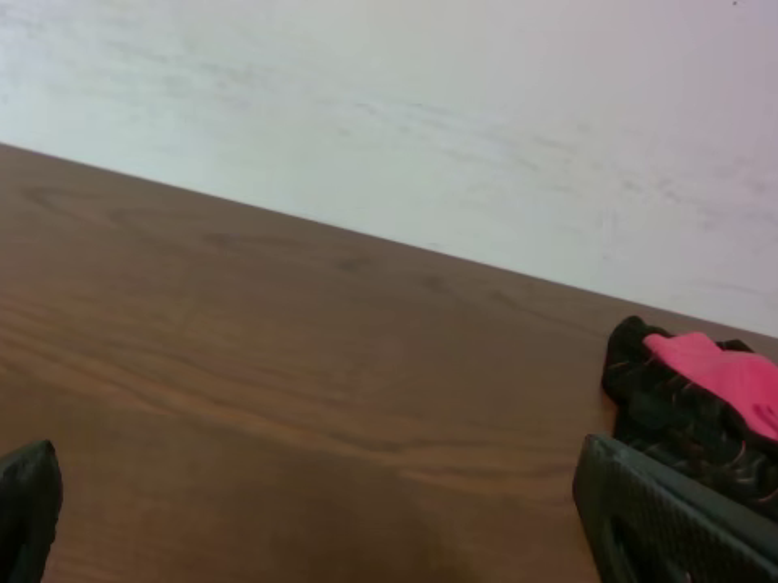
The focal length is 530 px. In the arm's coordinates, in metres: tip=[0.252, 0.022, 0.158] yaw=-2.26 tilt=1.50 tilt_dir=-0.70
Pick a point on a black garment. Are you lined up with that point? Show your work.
Black garment: at (679, 423)
Spot straight below the gripper: below the image
Gap right in the image: about 0.324 m
Gap up in the image: about 0.248 m
Image right, in the arm's axes = (cos(yaw), sin(yaw)) = (cos(-2.26), sin(-2.26)) = (-0.636, -0.772)
Image up, in the arm's axes = (-sin(yaw), cos(yaw)) = (0.772, -0.636)
Move = gap right * image right + gap up * image up = 0.324 * (-0.636, -0.772) + 0.248 * (0.772, -0.636) = (-0.015, -0.408) m
New position = tip + move = (0.252, 0.022) + (-0.015, -0.408) = (0.237, -0.386) m
Length of the move = sqrt((-0.015)^2 + (-0.408)^2) = 0.408 m
Lined up (within 0.02 m)? 0.408 >= 0.02, so no
